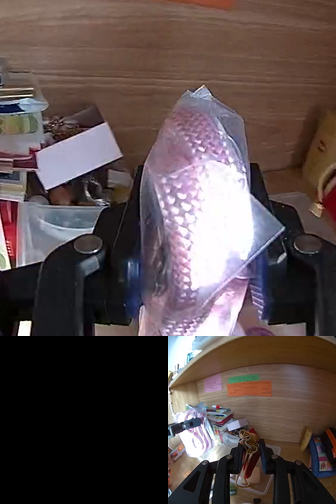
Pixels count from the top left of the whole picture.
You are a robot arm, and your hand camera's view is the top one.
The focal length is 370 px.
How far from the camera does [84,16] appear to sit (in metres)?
0.29

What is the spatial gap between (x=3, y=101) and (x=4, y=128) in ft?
0.09

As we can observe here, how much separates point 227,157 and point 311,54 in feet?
1.19

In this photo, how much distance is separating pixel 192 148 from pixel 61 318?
0.05 meters

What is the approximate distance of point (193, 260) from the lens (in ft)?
0.29

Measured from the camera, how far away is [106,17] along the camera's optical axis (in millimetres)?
298

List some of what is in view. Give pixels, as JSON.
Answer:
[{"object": "clear plastic bag", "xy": [194, 174]}]

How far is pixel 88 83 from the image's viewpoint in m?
0.33

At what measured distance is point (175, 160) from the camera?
0.304 ft

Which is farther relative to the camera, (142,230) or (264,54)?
(264,54)

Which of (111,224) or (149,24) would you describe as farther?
(149,24)

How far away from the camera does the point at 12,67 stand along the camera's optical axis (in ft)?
0.98

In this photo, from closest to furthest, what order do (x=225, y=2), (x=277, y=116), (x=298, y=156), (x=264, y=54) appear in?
(x=225, y=2) → (x=264, y=54) → (x=277, y=116) → (x=298, y=156)

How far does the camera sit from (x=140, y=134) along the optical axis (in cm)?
38.8

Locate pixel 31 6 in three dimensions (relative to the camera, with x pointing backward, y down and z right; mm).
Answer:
(-270, -129, -118)

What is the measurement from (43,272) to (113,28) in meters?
0.27

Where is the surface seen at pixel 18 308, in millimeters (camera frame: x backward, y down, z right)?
(-78, 35, -35)

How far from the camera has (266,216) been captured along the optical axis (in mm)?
95
